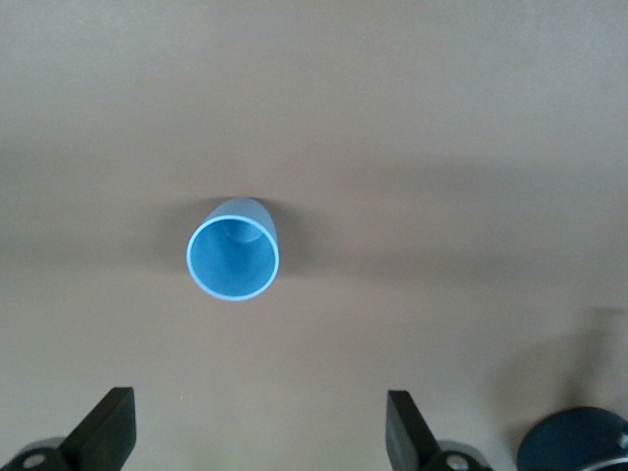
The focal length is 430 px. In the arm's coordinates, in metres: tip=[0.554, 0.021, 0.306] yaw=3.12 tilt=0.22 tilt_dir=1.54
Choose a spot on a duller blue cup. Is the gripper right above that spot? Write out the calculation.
Duller blue cup: at (232, 251)
Where the gripper would land: (279, 203)
Offset right in the picture ~ -0.050 m
Offset up in the picture ~ -0.043 m
Picture right, in the arm's axes = (cos(yaw), sin(yaw)) = (cos(3.12), sin(3.12)) = (-1.000, 0.022)
Picture up, in the arm's axes = (-sin(yaw), cos(yaw)) = (-0.022, -1.000)
Move = offset right * picture right + offset up * picture up = -0.050 * (-1.000, 0.022) + (-0.043) * (-0.022, -1.000) = (0.051, 0.042) m
Goal = tip + move = (0.554, 0.021) + (0.051, 0.042) = (0.605, 0.063) m
Length of the move = sqrt(0.051**2 + 0.042**2) = 0.066 m
Lined up (within 0.02 m)? 0.066 >= 0.02, so no
